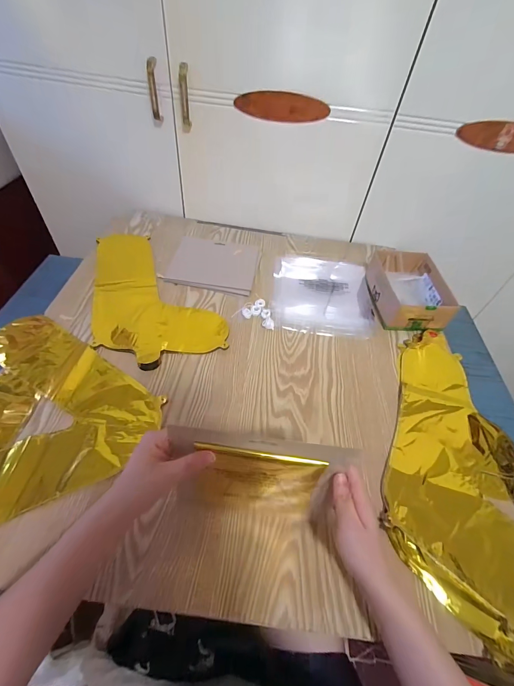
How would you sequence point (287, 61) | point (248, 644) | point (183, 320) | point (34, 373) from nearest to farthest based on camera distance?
point (248, 644)
point (34, 373)
point (183, 320)
point (287, 61)

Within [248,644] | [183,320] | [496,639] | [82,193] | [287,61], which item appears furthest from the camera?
[82,193]

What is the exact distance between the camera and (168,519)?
0.393 meters

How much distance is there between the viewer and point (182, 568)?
362 mm

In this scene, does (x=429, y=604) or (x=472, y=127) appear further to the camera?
(x=472, y=127)

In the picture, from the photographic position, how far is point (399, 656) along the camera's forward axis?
29.1 cm

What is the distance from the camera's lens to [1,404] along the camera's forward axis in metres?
0.487

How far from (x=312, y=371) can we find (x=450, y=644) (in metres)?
0.375

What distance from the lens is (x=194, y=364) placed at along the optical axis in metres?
0.550

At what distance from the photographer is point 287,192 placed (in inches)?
30.89

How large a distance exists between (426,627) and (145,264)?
30.33 inches

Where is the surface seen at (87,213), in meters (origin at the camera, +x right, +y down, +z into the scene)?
(-0.563, -0.429, 1.019)

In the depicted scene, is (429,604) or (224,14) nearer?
(429,604)

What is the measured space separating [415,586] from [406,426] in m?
0.214

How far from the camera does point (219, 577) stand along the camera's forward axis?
1.170 feet

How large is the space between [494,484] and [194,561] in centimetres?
44.1

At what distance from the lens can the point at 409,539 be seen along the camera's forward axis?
0.400 meters

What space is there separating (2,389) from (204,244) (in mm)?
520

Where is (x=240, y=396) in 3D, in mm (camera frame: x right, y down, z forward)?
(-28, 90, 516)

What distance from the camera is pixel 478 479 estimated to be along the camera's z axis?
0.464 meters

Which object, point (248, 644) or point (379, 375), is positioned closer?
point (248, 644)

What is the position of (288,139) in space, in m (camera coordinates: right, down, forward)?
(0.070, -0.456, 0.700)

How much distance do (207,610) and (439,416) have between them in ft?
1.437
